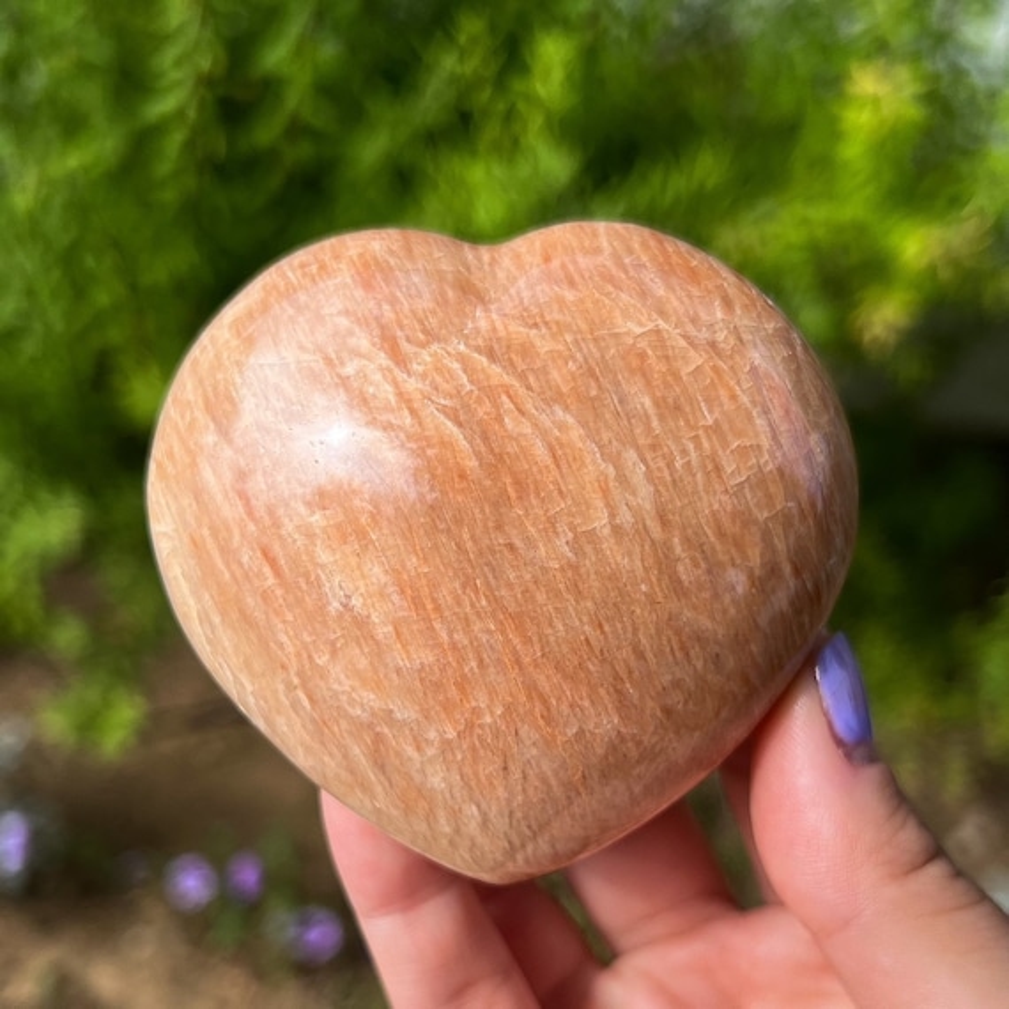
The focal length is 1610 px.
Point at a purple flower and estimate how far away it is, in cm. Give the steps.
Position in the image: (190, 884)
Edge pixels: (190, 854), (190, 914)
Span in pixels = 914 - 854 = 60 px
True span ≈ 2.2 cm
Distance from the camera = focal length × true span / span in pixels = 1610 × 2.2 / 60 = 59.0 cm
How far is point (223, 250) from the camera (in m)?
0.52
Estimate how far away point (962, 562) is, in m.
0.68
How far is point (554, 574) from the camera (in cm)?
35.1
